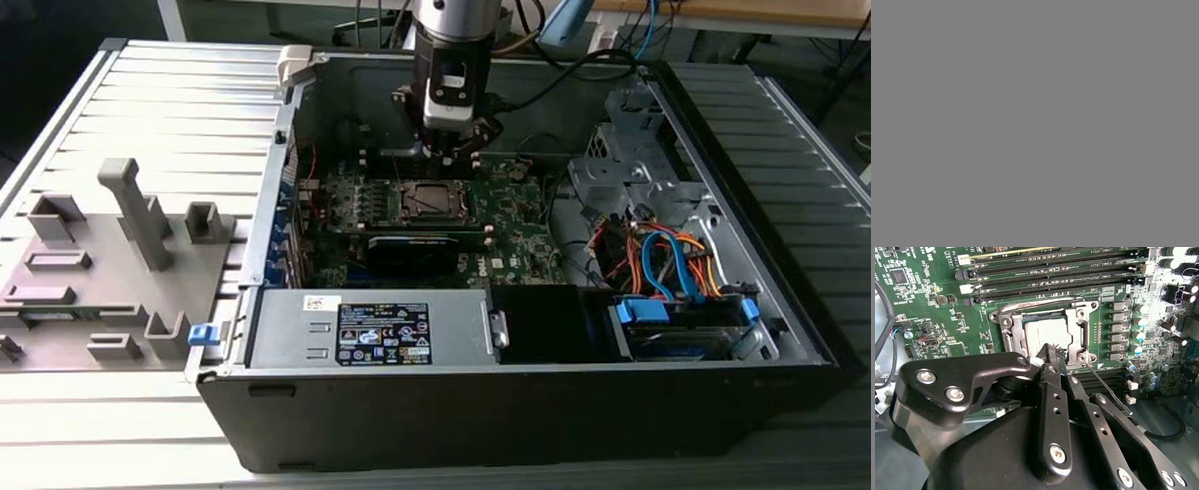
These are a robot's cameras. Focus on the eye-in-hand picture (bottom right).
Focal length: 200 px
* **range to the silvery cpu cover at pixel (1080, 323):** 19 cm
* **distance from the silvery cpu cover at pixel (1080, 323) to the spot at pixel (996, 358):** 12 cm
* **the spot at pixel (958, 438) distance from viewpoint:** 7 cm
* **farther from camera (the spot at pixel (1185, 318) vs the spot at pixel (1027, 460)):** the spot at pixel (1185, 318)
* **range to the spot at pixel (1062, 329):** 19 cm
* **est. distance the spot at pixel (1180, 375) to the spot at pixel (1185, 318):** 7 cm
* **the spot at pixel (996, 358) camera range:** 10 cm
